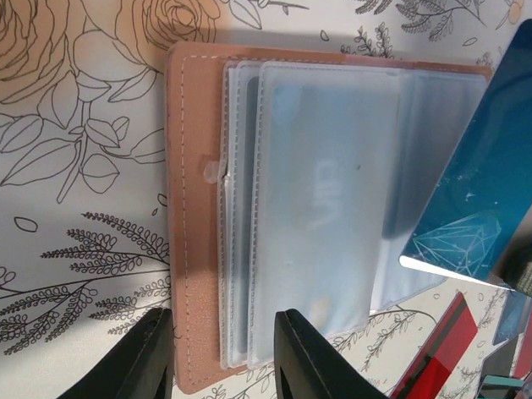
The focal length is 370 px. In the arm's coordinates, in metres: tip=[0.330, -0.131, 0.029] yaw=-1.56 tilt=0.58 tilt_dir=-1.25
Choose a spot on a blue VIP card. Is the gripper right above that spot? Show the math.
Blue VIP card: pixel (502, 202)
Going straight down, the gripper lands at: (197, 301)
Error right in the picture ≈ 0.103 m
Error up in the picture ≈ 0.022 m
Picture right, in the arm's axes = (cos(yaw), sin(yaw)) = (cos(-1.56), sin(-1.56)) = (0.011, -1.000)
Picture up, in the arm's axes = (-sin(yaw), cos(yaw)) = (1.000, 0.011)
Move = error right × picture right + error up × picture up = 0.103 × (0.011, -1.000) + 0.022 × (1.000, 0.011) = (0.023, -0.103) m
New position = tip + move = (0.330, -0.131) + (0.023, -0.103) = (0.353, -0.234) m
Length of the move = √(0.023² + (-0.103)²) = 0.106 m
Lined up (within 0.02 m)? 0.106 ≥ 0.02, so no
